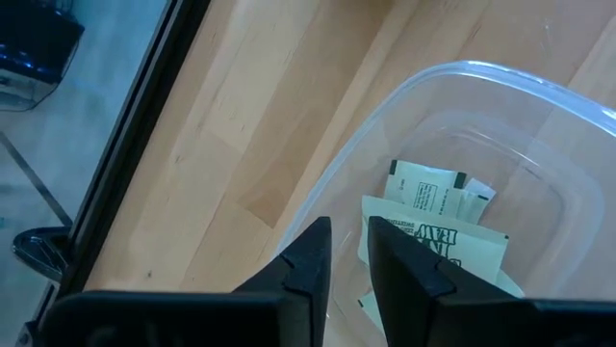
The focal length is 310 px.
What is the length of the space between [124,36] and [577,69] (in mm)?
1913

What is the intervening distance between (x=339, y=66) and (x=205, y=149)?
0.111 meters

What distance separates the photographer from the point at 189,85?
0.242 m

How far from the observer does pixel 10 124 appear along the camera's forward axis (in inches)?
85.82

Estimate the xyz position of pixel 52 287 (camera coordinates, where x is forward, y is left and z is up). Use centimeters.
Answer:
(27.0, 22.6, -9.7)

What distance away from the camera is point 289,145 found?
0.635 ft

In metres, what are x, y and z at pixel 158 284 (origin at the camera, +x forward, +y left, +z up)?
(0.230, 0.113, -0.080)

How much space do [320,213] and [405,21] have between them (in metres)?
0.115

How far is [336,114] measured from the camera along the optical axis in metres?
0.182

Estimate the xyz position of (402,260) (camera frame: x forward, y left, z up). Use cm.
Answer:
(7.1, -2.1, -1.9)

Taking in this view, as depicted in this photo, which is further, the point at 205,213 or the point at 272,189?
the point at 205,213

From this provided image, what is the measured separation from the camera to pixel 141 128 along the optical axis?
0.253 metres

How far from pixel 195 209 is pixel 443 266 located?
0.190 metres

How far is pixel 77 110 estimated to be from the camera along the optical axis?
178.3 centimetres

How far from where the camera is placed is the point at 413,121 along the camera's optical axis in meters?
0.161

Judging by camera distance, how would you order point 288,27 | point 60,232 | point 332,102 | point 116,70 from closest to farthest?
point 332,102, point 288,27, point 60,232, point 116,70

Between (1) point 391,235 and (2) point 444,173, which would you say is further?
(2) point 444,173

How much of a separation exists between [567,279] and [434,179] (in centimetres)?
6.5

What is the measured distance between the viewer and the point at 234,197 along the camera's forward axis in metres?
0.208

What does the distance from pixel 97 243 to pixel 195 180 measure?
0.123 meters

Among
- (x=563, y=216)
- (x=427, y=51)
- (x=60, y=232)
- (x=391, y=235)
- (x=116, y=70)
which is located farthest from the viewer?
(x=116, y=70)

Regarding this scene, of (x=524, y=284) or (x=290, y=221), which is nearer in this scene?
(x=524, y=284)

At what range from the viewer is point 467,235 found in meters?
0.127
